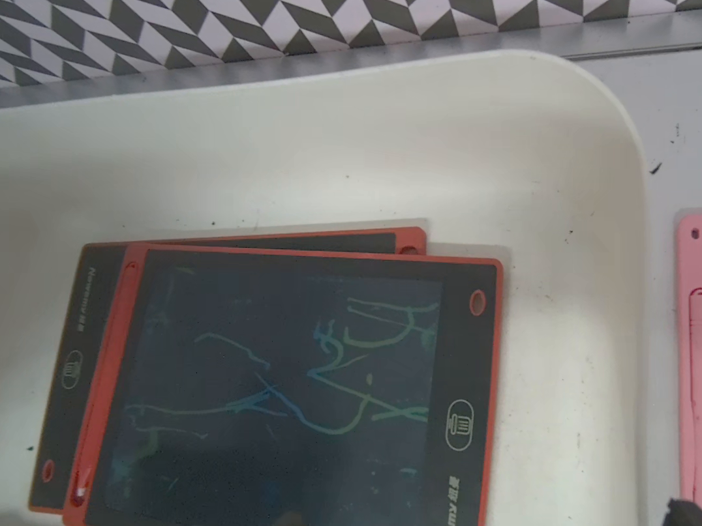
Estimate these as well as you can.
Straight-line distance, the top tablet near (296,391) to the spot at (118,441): 10.5 centimetres.
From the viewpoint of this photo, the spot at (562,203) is 19.5 centimetres away.
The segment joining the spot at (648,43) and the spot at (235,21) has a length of 24.4 centimetres.
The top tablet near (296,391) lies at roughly 22.5 centimetres from the camera.
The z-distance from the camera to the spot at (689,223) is 17.8 centimetres.
